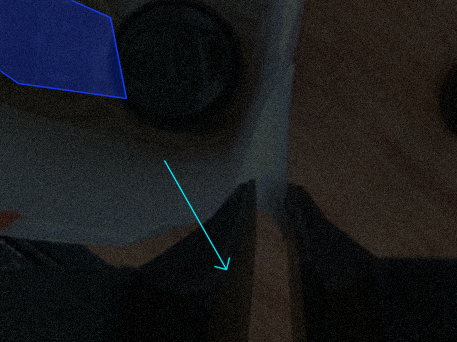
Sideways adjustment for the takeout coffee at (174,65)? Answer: 2.4 inches left
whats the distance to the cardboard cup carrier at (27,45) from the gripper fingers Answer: about 12.1 inches
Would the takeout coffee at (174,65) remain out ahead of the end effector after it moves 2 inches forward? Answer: yes
